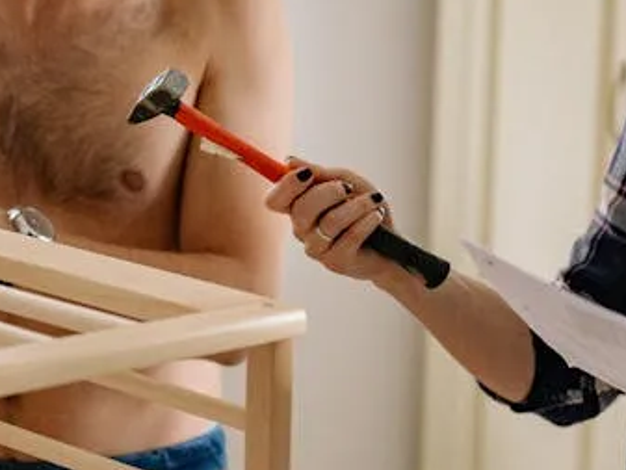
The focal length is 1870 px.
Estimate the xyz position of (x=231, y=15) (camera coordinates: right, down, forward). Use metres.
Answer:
(-0.08, -0.21, 1.80)

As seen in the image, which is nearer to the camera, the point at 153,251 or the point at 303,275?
the point at 153,251

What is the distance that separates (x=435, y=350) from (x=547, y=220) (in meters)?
0.32

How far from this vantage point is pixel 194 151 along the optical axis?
1763mm

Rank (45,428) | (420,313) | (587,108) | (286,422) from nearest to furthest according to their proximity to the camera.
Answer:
(286,422), (420,313), (45,428), (587,108)

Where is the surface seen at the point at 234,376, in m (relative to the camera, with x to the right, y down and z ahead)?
(-0.11, 0.20, 2.64)

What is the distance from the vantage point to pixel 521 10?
2.59 meters

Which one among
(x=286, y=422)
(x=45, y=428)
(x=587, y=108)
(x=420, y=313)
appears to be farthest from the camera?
(x=587, y=108)

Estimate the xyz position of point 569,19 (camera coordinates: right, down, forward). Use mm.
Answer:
(343, -289, 2500)

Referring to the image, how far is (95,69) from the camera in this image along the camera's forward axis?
70.3 inches

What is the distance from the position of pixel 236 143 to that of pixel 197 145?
1.60 feet

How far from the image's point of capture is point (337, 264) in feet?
4.44

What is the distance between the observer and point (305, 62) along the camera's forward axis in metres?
2.69

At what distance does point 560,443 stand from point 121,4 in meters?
1.06

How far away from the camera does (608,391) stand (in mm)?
1478

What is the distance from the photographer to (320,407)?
2787 millimetres

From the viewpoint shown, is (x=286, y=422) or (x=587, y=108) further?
(x=587, y=108)

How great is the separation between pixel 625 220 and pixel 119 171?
537 millimetres

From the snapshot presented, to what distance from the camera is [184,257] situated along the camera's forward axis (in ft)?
5.52

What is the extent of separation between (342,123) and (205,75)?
37.9 inches

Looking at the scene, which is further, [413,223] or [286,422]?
[413,223]

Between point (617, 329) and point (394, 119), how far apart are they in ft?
5.64

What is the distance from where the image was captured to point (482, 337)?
4.59ft
